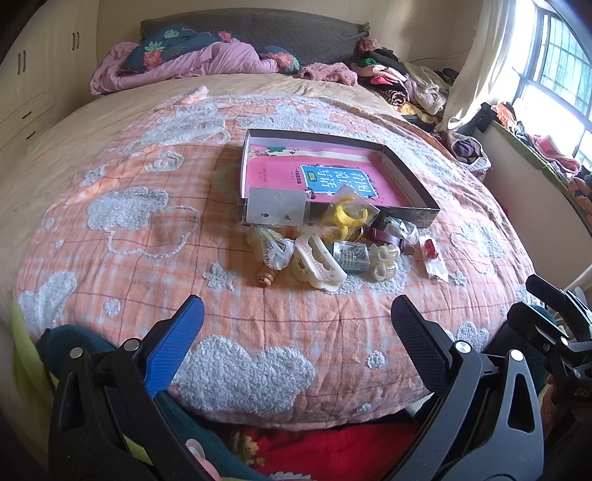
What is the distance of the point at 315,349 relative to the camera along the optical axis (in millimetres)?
199

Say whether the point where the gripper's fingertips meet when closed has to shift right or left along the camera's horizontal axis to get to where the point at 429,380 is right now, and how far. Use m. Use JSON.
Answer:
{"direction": "right", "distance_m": 0.051}

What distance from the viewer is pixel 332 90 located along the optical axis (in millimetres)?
1043

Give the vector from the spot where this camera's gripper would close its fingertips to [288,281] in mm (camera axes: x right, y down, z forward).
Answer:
(-7, 14, 111)

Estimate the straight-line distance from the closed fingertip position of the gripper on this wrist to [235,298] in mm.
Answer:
108

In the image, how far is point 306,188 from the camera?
1.125 feet

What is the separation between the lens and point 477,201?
43.6cm

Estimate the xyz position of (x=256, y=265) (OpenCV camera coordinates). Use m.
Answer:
(-0.042, 0.032, 0.247)

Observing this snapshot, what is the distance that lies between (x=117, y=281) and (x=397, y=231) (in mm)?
355

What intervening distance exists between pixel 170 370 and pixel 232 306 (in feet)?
0.47

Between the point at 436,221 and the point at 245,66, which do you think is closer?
the point at 436,221

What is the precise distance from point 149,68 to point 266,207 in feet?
4.92

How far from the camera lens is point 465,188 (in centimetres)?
47.1

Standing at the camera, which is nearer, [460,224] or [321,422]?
[321,422]

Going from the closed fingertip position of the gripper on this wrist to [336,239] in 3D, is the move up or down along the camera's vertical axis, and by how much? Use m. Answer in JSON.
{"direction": "up", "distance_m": 0.031}

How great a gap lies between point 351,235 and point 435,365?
0.21m

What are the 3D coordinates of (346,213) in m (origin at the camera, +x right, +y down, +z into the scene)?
(0.057, -0.025, 0.250)

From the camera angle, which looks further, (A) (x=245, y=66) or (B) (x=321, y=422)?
(A) (x=245, y=66)

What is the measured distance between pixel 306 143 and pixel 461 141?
1.51 meters

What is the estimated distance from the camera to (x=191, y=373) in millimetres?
168

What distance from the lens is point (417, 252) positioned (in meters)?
0.30

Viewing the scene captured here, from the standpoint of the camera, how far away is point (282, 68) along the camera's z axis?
1.26m

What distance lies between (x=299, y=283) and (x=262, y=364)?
95mm

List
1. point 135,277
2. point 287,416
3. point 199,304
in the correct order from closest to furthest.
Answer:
point 199,304 → point 287,416 → point 135,277

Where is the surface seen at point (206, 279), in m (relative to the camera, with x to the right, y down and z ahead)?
(-0.093, 0.046, 0.223)

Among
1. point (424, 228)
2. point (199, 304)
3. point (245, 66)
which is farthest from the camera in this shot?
point (245, 66)

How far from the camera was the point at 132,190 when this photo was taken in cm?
29.0
